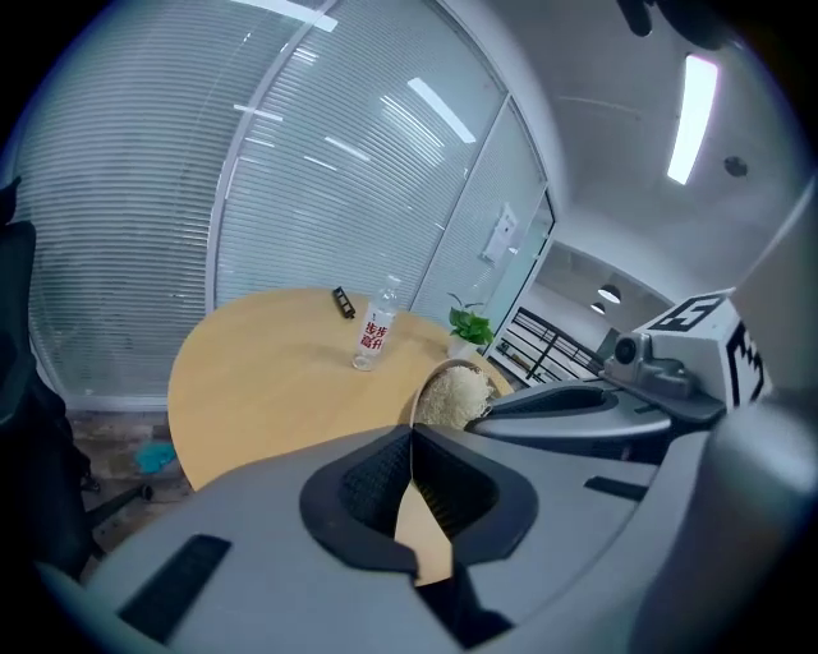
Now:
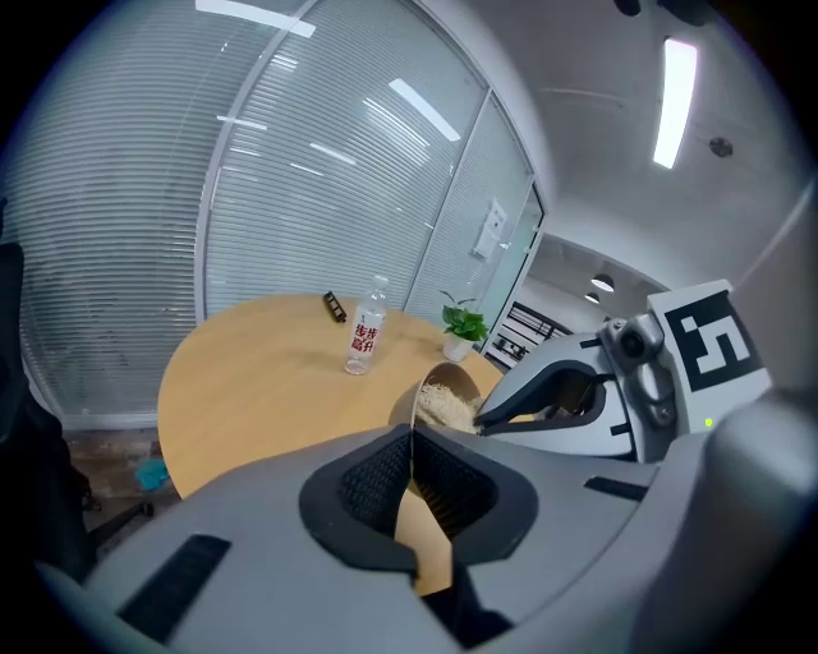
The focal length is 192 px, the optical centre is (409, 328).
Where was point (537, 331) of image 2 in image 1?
[541, 338]
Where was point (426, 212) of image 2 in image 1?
[438, 213]
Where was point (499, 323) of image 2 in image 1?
[503, 328]
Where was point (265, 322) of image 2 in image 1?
[274, 314]
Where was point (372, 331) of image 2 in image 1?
[382, 329]
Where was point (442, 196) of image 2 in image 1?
[455, 198]
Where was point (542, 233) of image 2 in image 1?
[552, 240]
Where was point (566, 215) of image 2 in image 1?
[577, 224]
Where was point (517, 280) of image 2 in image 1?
[523, 286]
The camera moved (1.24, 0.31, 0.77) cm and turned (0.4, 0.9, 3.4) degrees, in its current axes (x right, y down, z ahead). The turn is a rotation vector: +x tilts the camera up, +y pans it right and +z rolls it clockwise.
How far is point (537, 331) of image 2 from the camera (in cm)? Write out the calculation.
In image 1: (541, 338)
Lens distortion: too large to triangulate
Depth by eye ≈ 253.4 cm
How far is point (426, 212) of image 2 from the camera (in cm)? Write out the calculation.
In image 1: (438, 213)
Lens distortion: too large to triangulate
Depth by eye ≈ 98.3 cm
